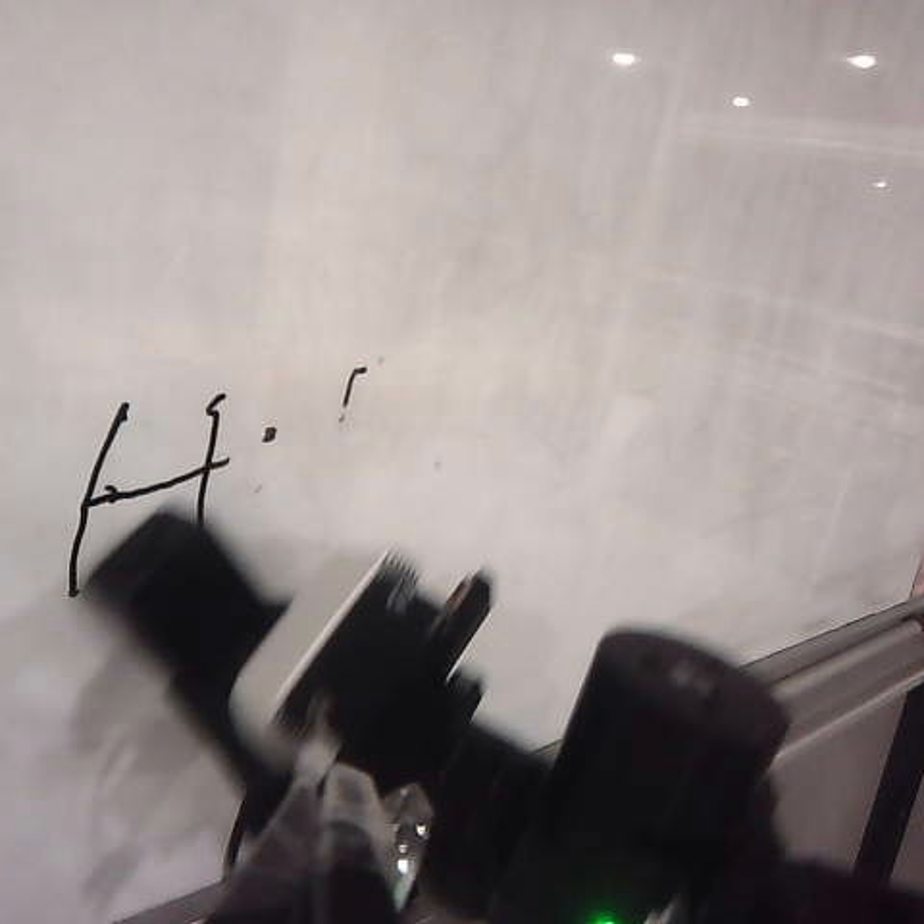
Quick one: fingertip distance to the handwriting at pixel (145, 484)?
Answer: 0.279 meters
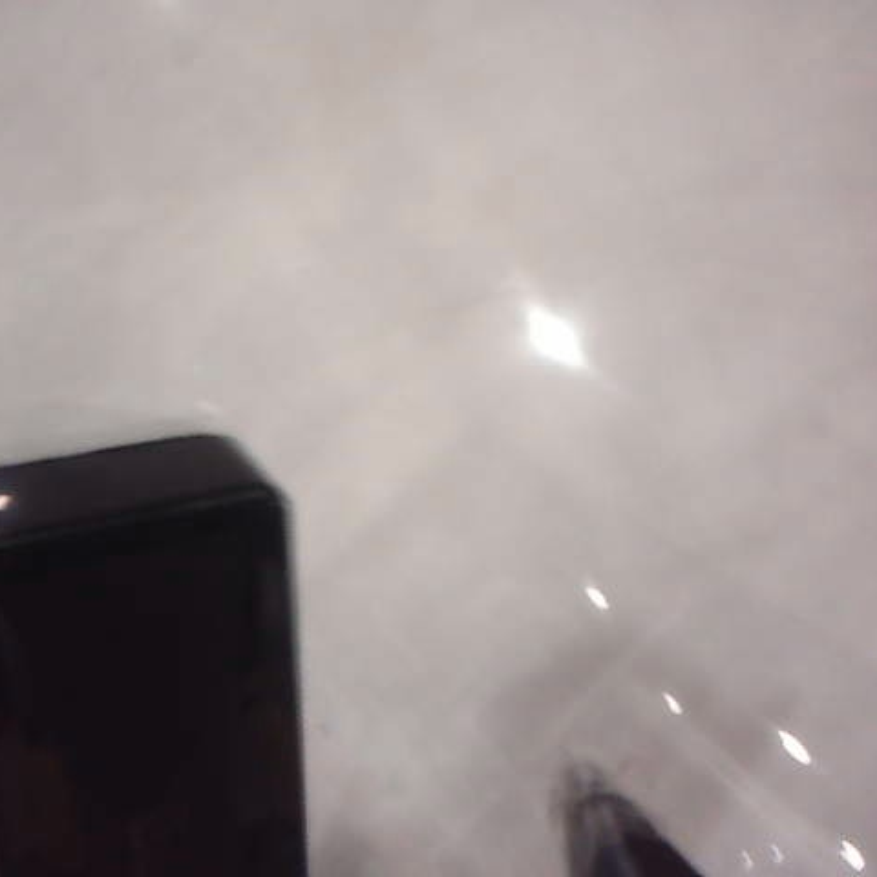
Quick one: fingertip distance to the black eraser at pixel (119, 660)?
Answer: 0.037 meters
